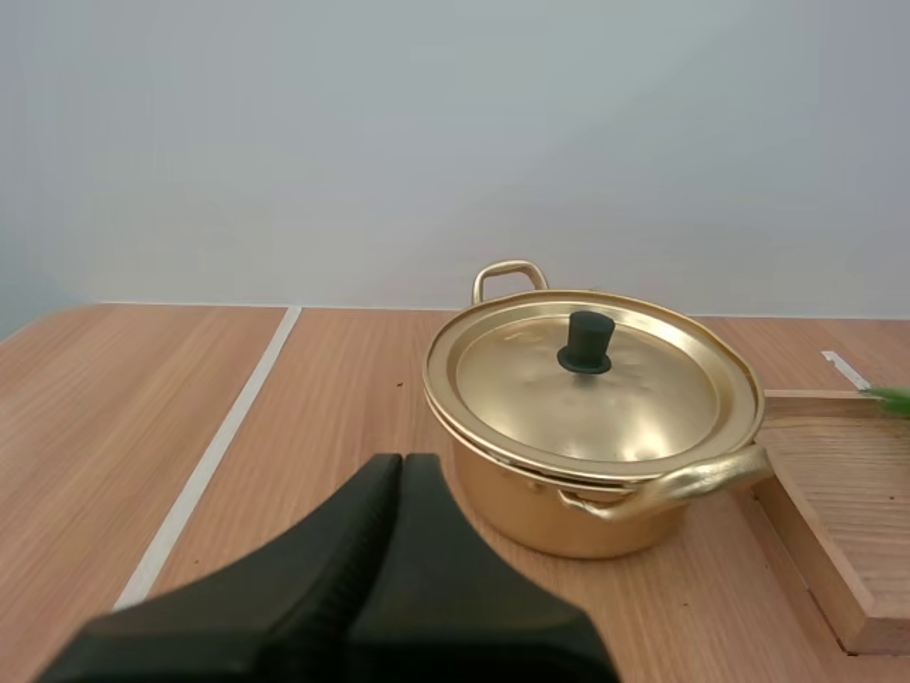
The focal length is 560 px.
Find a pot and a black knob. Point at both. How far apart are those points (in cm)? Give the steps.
Pot: pixel (595, 411), depth ≈ 25.6 cm
Black knob: pixel (583, 355), depth ≈ 27.4 cm
Difference across the image ≈ 2.6 cm
Depth difference = 27.4 - 25.6 = 1.8 cm
Distance = sqrt(difference across the image^2 + depth difference^2) = sqrt(2.6^2 + 1.8^2) = 3.2 cm
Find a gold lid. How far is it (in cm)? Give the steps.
Position in the image: (677, 401)
Edges: (436, 336), (751, 440)
Apparent size = sqrt((751 - 436)^2 + (440 - 336)^2) = 332 px
True size ≈ 16.5 cm
Depth = focal length * true size / apparent size = 560 * 16.5 / 332 = 27.8 cm
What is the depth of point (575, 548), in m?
0.260
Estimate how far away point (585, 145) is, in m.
0.424
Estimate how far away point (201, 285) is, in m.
0.489
